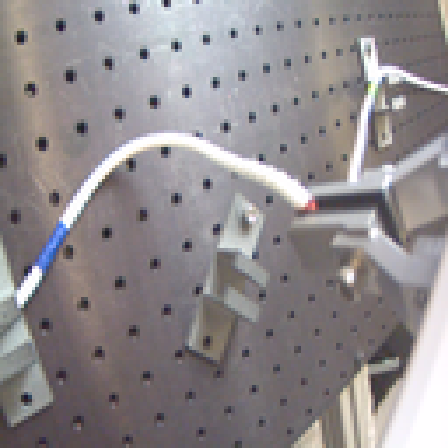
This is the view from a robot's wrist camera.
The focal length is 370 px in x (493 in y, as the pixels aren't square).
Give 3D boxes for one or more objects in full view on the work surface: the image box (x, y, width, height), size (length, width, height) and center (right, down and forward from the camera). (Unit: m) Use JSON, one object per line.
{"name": "gray metal bracket", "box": [186, 196, 84, 168], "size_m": [0.087, 0.031, 0.028], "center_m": [0.008, 0.029, 0.247]}

